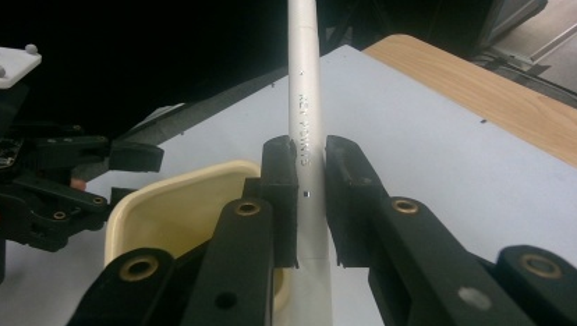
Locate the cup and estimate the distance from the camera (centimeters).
180,206, 17.2 cm
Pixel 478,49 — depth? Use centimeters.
137.4 cm
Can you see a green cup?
no
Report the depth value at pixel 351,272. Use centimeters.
22.6 cm
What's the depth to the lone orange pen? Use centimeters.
This image doesn't seem to have a lone orange pen in it.
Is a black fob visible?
no
